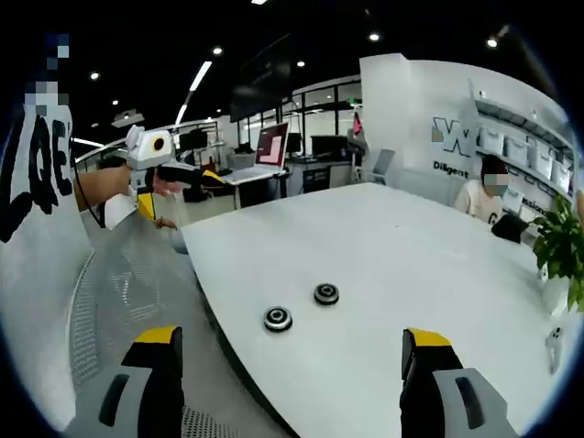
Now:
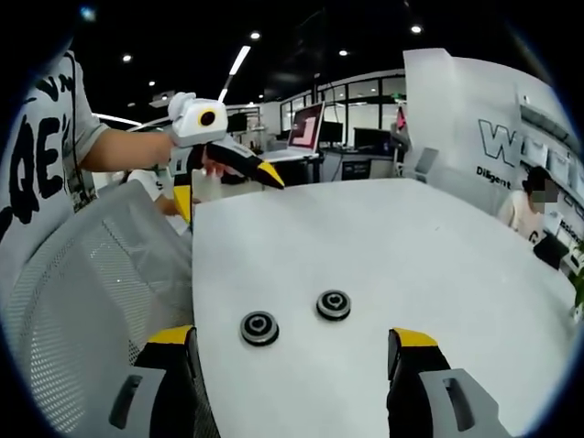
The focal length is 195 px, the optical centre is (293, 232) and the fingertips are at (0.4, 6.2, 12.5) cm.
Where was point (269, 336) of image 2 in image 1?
[286, 323]
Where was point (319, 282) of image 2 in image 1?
[311, 279]
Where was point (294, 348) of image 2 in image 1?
[306, 331]
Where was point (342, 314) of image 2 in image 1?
[333, 299]
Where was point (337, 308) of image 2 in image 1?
[329, 295]
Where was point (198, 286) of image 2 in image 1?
[210, 294]
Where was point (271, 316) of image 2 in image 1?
[286, 309]
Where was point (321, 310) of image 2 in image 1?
[318, 298]
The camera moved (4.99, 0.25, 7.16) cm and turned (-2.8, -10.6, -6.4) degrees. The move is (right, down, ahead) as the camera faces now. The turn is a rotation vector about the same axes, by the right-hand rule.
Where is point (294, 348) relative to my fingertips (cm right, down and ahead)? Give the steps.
Same point in image 1: (306, 331)
Lens distortion: noticeable, but triangulation still works here
Without the rotation = (306, 331) rotated by (2.8, 10.6, 6.4) degrees = (332, 324)
Shift in x = 332 - 294 = 38 px
Pixels from centre = 332 - 293 = 39 px
Depth = (focal length * move right - pixels from centre * move ahead) / shift = (195 * 4.99 - 39 * 7.16) / 38 = (973.05 - 279.24) / 38 = 693.81 / 38 = 18.3 cm
Right of the camera ~ 0.1 cm
Down from the camera ~ 12.5 cm
From the fingertips = (right, down, depth) - fingertips = (0.1, 12.5, 18.3) - (0.4, 6.2, 12.5) = (-0.3, 6.3, 5.8) cm
Between the fingers? no
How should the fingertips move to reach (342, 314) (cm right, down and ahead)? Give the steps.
Same point in image 1: (333, 299)
Lens distortion: small
Without the rotation = (333, 299) rotated by (2.8, 10.6, 6.4) degrees = (364, 298)
Shift in x = 364 - 342 = 22 px
Pixels from centre = 364 - 293 = 71 px
Depth = (focal length * move right - pixels from centre * move ahead) / shift = (195 * 4.99 - 71 * 7.16) / 22 = (973.05 - 508.36) / 22 = 464.69 / 22 = 21.1 cm
Right of the camera ~ 5.8 cm
Down from the camera ~ 9.7 cm
From the fingertips = (right, down, depth) - fingertips = (5.8, 9.7, 21.1) - (0.4, 6.2, 12.5) = (5.4, 3.5, 8.6) cm
Between the fingers? no
